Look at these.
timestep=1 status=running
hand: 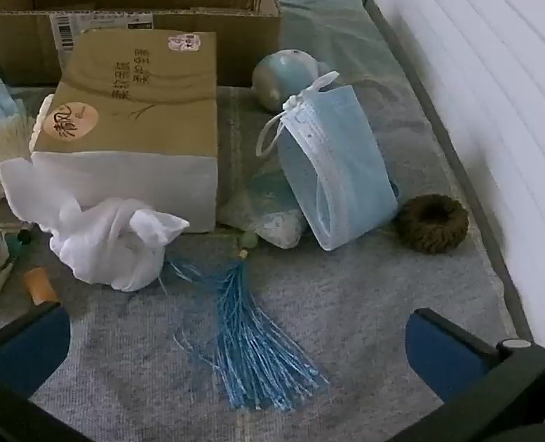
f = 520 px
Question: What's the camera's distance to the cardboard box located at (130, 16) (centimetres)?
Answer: Roughly 33.3 centimetres from the viewpoint.

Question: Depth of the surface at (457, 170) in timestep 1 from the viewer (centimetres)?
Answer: I'd estimate 36.5 centimetres.

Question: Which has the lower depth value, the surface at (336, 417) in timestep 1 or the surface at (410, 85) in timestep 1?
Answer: That would be the surface at (336, 417) in timestep 1.

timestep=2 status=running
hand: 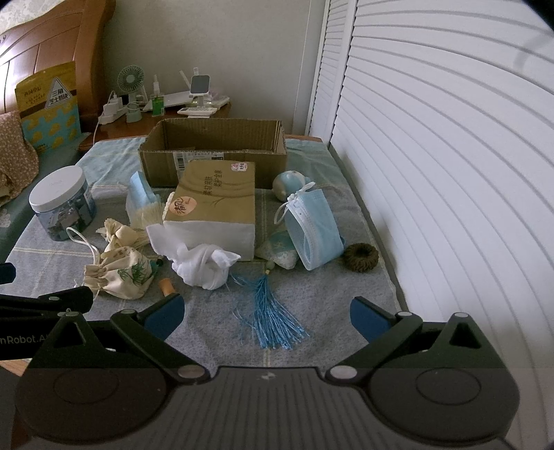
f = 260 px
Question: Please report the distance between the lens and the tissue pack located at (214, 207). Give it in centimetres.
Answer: The depth is 26.1 centimetres.

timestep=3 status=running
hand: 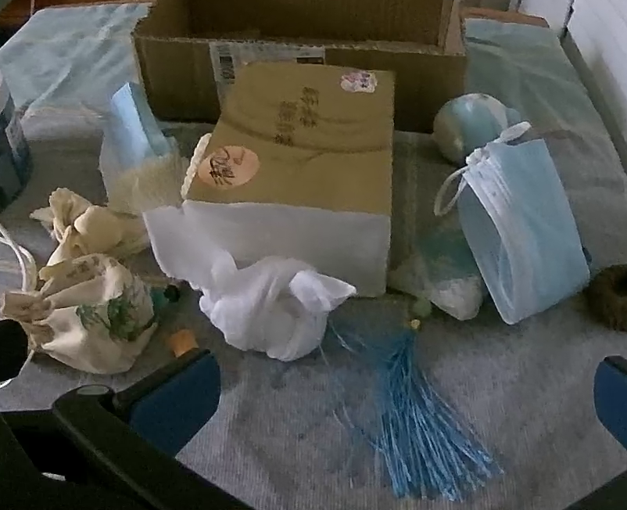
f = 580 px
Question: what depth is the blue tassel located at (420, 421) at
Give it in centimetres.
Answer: Close to 24.1 centimetres.

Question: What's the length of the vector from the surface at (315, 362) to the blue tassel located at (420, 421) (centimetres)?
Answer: Straight line: 5.5 centimetres.

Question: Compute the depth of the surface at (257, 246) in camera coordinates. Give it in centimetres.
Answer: It's 27.0 centimetres away.

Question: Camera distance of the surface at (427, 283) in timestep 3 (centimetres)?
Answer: Depth: 28.0 centimetres.

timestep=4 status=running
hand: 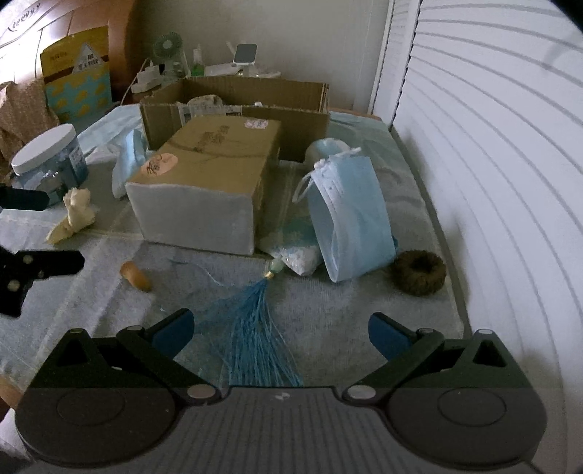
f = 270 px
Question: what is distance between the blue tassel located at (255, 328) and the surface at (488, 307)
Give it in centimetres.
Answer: 17.4 centimetres or so.

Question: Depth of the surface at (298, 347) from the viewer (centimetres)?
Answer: About 15.6 centimetres.

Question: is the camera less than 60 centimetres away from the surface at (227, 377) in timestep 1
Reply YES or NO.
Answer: YES

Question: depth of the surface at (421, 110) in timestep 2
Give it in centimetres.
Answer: That's 24.1 centimetres.

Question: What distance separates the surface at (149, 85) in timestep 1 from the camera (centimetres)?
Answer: The depth is 27.9 centimetres.

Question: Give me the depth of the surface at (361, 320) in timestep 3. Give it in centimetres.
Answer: About 28.2 centimetres from the camera.

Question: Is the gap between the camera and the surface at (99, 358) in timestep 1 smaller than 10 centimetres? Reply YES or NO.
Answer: NO

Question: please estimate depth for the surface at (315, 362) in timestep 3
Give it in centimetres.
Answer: Depth: 26.6 centimetres.

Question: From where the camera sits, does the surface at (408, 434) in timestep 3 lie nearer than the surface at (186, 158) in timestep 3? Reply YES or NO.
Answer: YES

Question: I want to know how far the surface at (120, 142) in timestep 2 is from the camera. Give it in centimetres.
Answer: The depth is 50.1 centimetres.

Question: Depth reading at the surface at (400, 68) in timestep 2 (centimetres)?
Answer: Maybe 26.7 centimetres.

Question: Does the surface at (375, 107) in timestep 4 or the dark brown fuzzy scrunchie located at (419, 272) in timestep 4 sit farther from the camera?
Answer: The surface at (375, 107) in timestep 4 is the more distant one.

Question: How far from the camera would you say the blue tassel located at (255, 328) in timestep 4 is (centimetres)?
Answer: Around 16.2 centimetres.

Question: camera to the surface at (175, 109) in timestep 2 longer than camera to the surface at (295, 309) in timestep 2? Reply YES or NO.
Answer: YES

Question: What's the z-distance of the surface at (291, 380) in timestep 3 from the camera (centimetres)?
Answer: Approximately 26.0 centimetres.

